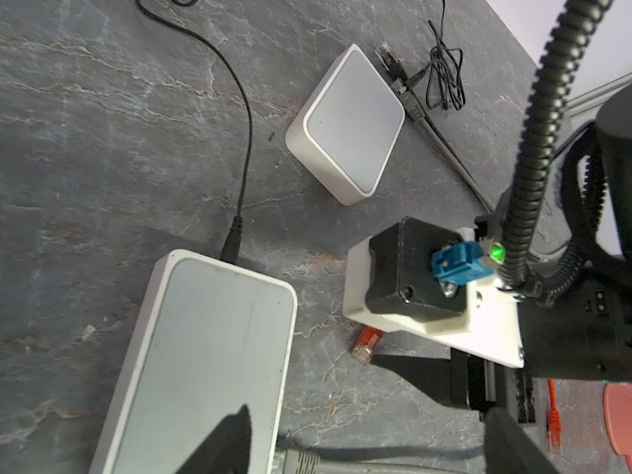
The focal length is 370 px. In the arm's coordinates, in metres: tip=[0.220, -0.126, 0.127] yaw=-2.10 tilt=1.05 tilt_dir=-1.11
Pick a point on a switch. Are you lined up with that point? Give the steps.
Switch: at (199, 375)
Spot straight below the gripper: (203, 412)
Gap right in the picture: about -0.005 m
Gap up in the picture: about 0.014 m
Picture right, in the arm's axes = (cos(yaw), sin(yaw)) = (cos(-2.10), sin(-2.10)) = (-0.505, -0.863)
Picture up, in the arm's axes = (-sin(yaw), cos(yaw)) = (0.863, -0.505)
Move = gap right * picture right + gap up * picture up = -0.005 * (-0.505, -0.863) + 0.014 * (0.863, -0.505) = (0.015, -0.003) m
Target = tip + move = (0.220, -0.126) + (0.015, -0.003) = (0.235, -0.129) m
Distance to move = sqrt(0.015^2 + (-0.003)^2) = 0.015 m
Lined up (within 0.02 m)? 0.015 < 0.02, so yes
